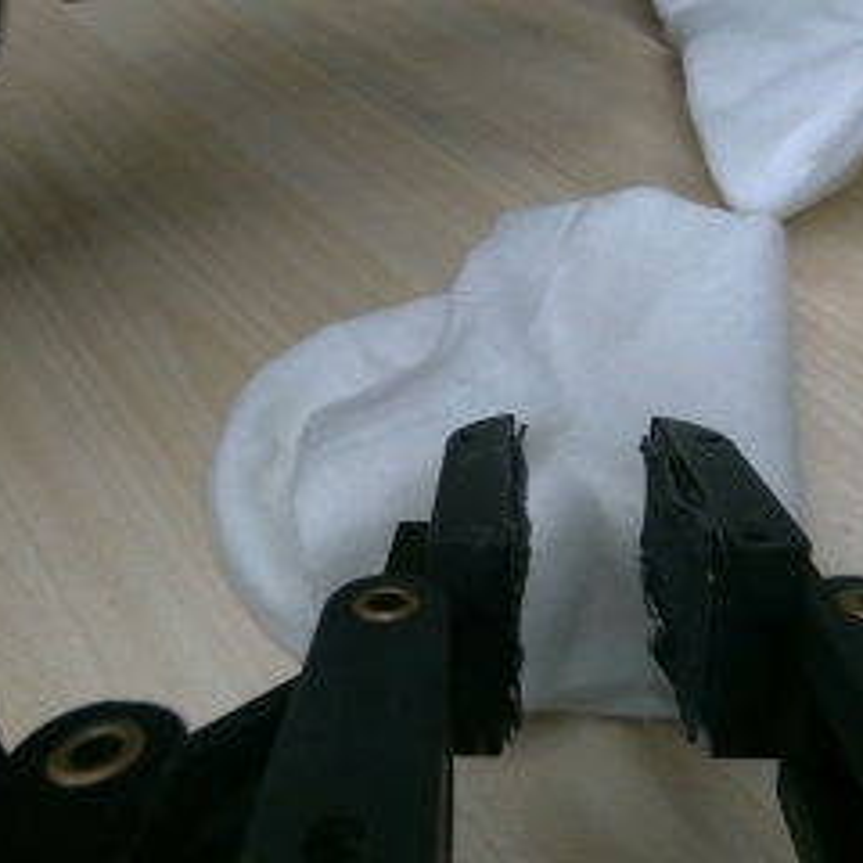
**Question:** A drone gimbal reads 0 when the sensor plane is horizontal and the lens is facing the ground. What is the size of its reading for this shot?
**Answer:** Roughly 31 degrees.

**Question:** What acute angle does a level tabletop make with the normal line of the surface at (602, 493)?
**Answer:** Roughly 78 degrees.

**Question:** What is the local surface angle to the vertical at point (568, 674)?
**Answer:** Roughly 47 degrees.

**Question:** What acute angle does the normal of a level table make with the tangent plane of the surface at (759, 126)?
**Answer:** Roughly 83 degrees.

